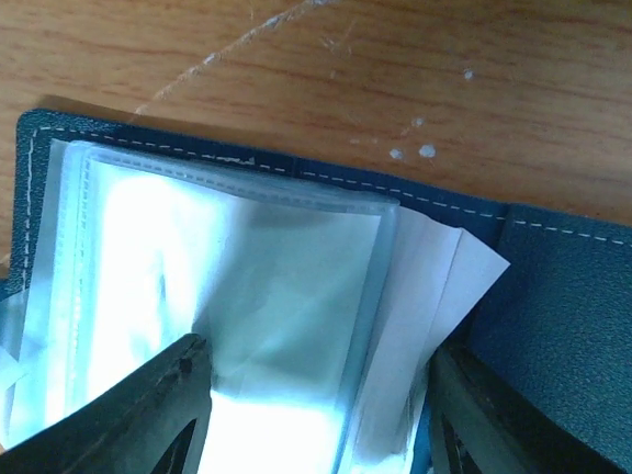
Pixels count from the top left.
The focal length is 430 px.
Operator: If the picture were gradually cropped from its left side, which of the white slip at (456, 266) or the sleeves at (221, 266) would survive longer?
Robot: The white slip
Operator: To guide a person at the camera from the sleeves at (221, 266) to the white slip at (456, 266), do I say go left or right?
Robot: Right
